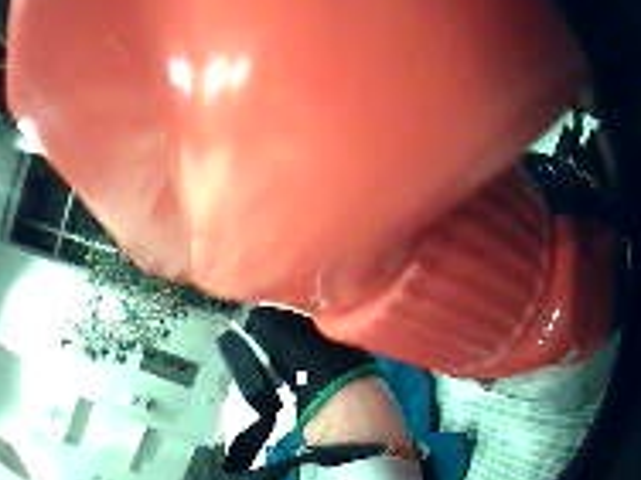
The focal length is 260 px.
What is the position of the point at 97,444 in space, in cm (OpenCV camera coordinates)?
(-253.1, 287.1, 201.5)

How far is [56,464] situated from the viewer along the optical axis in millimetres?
1607

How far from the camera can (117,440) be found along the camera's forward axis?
2160mm

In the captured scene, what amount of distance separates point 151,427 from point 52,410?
1.515 m

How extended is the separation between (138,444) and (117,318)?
199.9 centimetres

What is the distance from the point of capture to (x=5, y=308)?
1.742 meters

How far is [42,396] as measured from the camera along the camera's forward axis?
1.789 metres

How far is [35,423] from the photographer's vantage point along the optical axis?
1.628 m

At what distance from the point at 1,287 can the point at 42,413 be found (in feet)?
6.781

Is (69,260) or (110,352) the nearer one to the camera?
(110,352)

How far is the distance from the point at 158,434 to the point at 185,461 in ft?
1.799

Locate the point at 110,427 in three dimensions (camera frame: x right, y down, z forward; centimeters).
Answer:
(-235.5, 255.3, 216.3)

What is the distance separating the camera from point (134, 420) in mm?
2291

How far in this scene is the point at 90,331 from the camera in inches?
70.14

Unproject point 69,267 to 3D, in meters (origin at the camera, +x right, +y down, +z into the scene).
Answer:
(-3.170, 0.359, 2.356)

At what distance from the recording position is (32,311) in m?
1.959

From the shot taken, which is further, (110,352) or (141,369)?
(141,369)

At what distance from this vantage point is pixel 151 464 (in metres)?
2.287

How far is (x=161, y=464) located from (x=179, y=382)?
1.315m

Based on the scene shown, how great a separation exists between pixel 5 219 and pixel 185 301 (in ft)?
10.957
